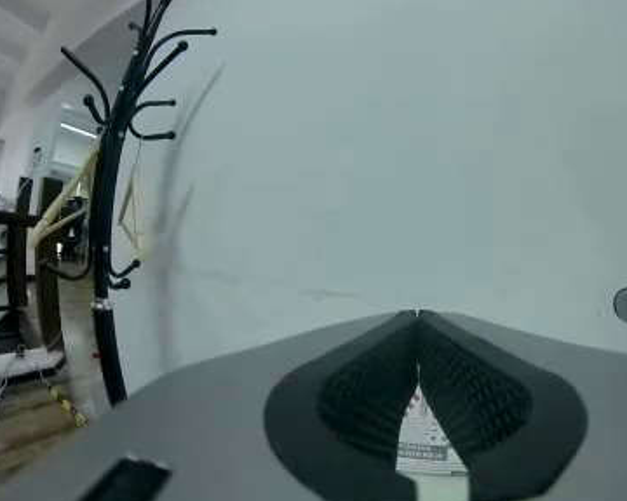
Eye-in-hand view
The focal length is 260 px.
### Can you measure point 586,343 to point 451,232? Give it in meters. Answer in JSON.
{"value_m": 0.370}

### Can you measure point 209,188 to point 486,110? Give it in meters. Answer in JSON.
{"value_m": 0.711}

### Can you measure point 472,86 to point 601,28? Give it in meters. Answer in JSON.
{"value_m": 0.431}

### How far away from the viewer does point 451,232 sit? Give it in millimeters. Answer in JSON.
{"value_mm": 457}

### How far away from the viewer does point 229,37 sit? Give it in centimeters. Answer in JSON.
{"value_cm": 71.1}

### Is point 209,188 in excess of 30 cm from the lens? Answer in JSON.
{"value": true}

